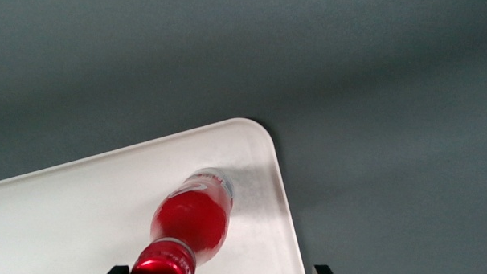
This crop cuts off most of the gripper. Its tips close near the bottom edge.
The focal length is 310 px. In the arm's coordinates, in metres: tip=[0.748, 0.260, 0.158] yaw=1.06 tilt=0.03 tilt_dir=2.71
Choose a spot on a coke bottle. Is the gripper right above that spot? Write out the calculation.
Coke bottle: at (190, 222)
Going straight down, the gripper lands at: (222, 241)
Offset right in the image ≈ -0.017 m
Offset up in the image ≈ 0.017 m
Image right, in the arm's axes = (cos(yaw), sin(yaw)) = (cos(1.06), sin(1.06)) = (0.489, 0.872)
Image up, in the arm's axes = (-sin(yaw), cos(yaw)) = (-0.872, 0.489)
Move = offset right * image right + offset up * image up = -0.017 * (0.489, 0.872) + 0.017 * (-0.872, 0.489) = (-0.023, -0.007) m
Goal = tip + move = (0.748, 0.260) + (-0.023, -0.007) = (0.725, 0.253) m
Distance to move = sqrt((-0.023)^2 + (-0.007)^2) = 0.024 m
Lined up (within 0.02 m)? 0.024 >= 0.02, so no
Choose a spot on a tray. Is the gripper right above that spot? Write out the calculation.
Tray: at (55, 225)
Going straight down, the gripper lands at: (222, 241)
Offset right in the image ≈ -0.180 m
Offset up in the image ≈ -0.022 m, after correcting for the viewing angle (in raw pixels, the point is above the landing spot)
Image right, in the arm's axes = (cos(yaw), sin(yaw)) = (cos(1.06), sin(1.06)) = (0.489, 0.872)
Image up, in the arm's axes = (-sin(yaw), cos(yaw)) = (-0.872, 0.489)
Move = offset right * image right + offset up * image up = -0.180 * (0.489, 0.872) + (-0.022) * (-0.872, 0.489) = (-0.069, -0.168) m
Goal = tip + move = (0.748, 0.260) + (-0.069, -0.168) = (0.679, 0.092) m
Distance to move = sqrt((-0.069)^2 + (-0.168)^2) = 0.182 m
Lined up (within 0.02 m)? 0.182 >= 0.02, so no
